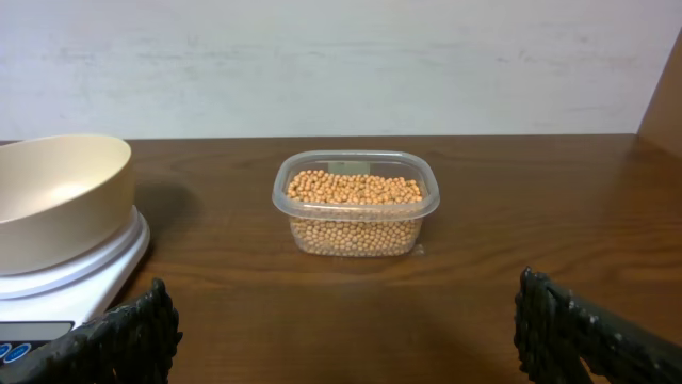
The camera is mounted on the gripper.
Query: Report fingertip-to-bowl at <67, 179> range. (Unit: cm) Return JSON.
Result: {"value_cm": 39.8}
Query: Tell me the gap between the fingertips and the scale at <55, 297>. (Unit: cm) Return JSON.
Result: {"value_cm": 30.0}
